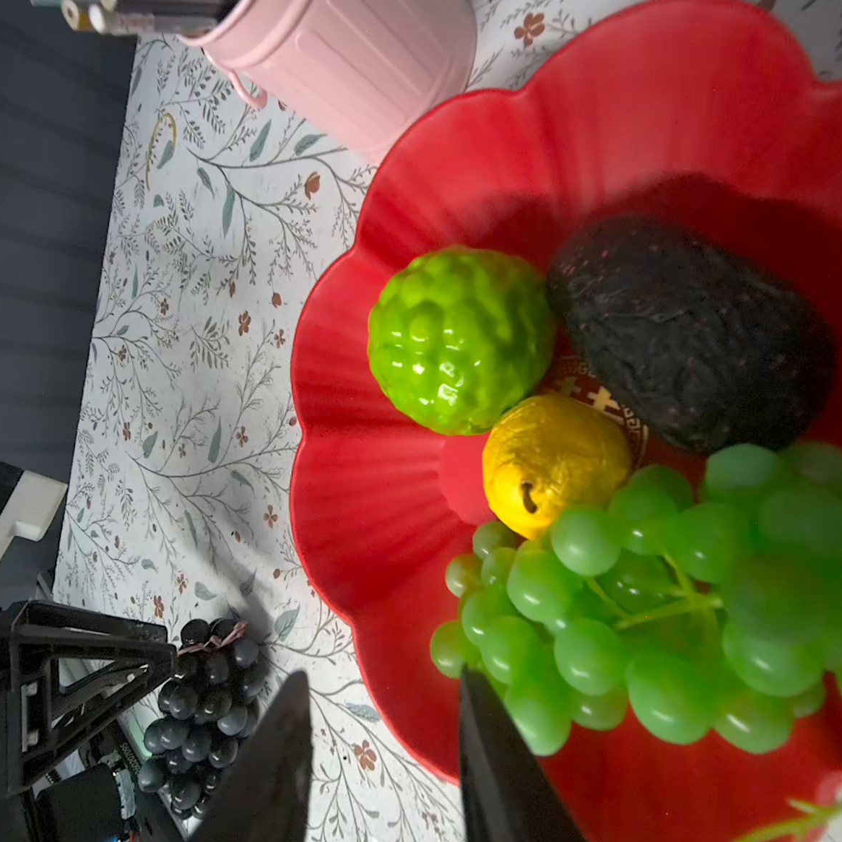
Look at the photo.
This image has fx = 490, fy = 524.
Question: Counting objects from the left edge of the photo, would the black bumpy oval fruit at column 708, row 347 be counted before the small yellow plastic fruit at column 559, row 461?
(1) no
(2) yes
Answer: 1

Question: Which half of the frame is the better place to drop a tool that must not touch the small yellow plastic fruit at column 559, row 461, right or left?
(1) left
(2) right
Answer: 1

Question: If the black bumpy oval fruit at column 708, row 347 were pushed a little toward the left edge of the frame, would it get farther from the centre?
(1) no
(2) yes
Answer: 1

